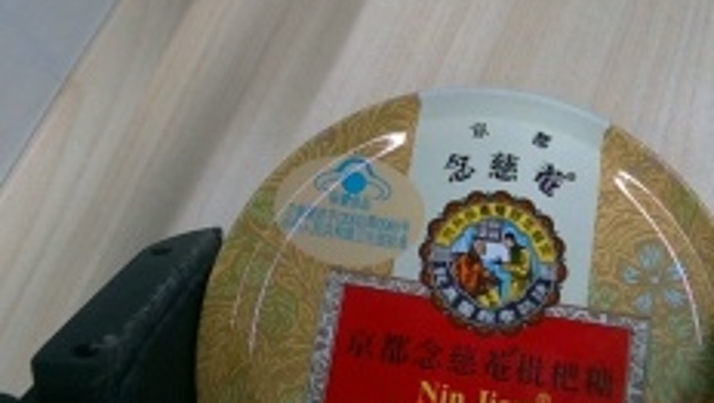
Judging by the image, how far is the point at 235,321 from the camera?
0.264ft

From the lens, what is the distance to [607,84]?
0.587 ft

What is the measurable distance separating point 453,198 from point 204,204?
107 millimetres

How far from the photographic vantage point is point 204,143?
0.180 meters

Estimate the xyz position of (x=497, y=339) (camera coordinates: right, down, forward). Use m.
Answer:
(0.016, 0.016, 0.076)

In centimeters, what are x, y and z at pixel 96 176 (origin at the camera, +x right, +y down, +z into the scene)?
(-6.7, -0.6, 17.9)

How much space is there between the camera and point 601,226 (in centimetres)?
7.8

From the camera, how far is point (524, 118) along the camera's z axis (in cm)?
8.2

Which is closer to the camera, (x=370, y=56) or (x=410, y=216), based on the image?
(x=410, y=216)

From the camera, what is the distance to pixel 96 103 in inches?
7.28

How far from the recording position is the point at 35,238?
0.175 meters

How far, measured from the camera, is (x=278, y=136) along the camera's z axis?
0.179 metres

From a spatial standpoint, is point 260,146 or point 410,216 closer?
point 410,216

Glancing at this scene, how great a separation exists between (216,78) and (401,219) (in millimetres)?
119

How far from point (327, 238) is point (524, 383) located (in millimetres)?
29

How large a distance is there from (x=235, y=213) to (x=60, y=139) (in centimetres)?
5.1

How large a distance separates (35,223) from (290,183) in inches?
4.66

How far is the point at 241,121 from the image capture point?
0.181 metres

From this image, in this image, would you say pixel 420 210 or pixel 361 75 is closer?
pixel 420 210

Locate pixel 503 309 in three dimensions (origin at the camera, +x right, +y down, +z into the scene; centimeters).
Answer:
(1.7, 1.3, 7.7)
